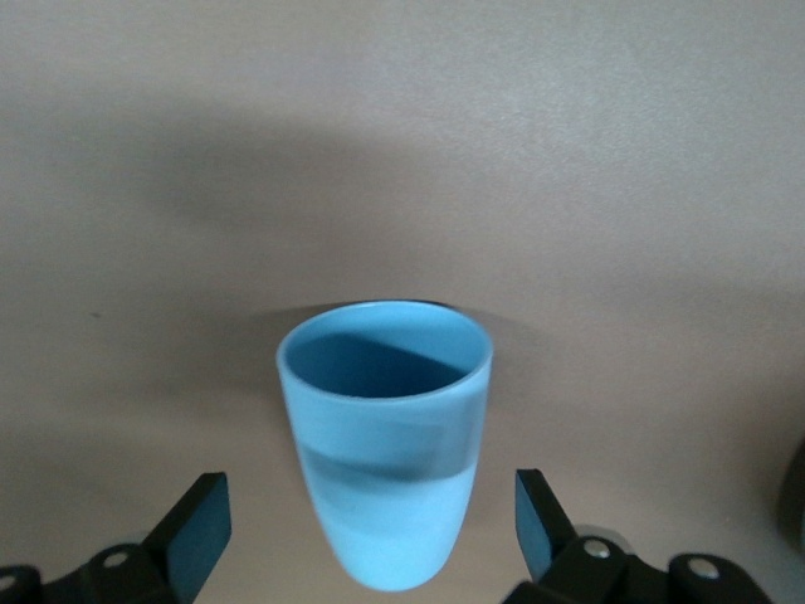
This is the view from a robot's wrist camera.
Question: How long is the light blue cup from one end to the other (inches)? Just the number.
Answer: 4.7

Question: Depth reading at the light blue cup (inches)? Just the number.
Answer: 8.9

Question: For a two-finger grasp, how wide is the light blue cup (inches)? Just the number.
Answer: 2.9

